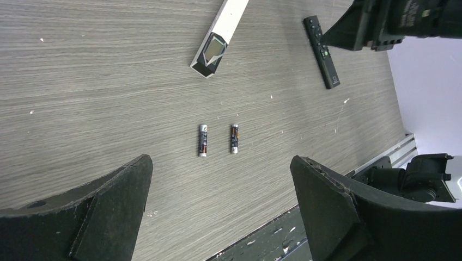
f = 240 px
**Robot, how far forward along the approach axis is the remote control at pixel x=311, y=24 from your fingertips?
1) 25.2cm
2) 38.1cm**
2

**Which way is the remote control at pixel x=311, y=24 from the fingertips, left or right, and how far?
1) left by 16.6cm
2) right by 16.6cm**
2

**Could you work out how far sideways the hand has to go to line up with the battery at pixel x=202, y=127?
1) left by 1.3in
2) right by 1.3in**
1

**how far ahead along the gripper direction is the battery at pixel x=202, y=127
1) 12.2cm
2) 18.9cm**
1

